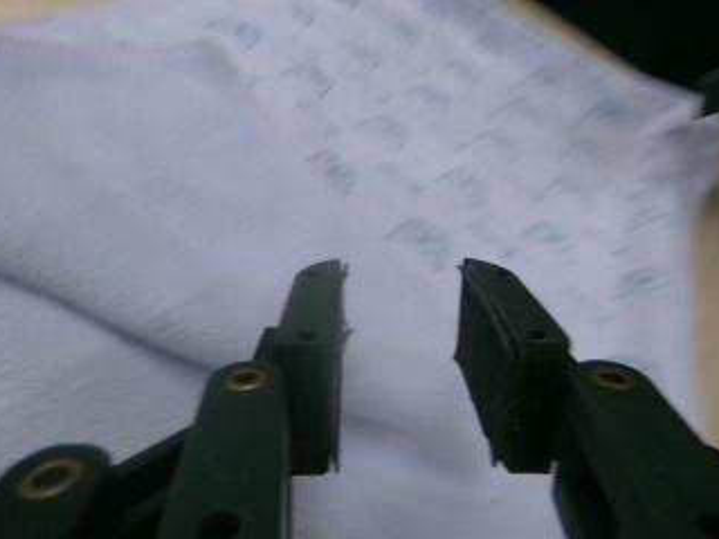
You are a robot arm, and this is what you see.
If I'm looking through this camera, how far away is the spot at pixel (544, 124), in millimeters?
Estimated at 333mm.

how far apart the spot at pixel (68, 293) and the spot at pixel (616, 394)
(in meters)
My estimate is 0.15m.

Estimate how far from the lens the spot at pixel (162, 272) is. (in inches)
6in.

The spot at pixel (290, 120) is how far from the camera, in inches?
Looks like 9in.

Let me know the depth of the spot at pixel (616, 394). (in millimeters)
That's 67mm.

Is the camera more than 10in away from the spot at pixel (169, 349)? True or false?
false

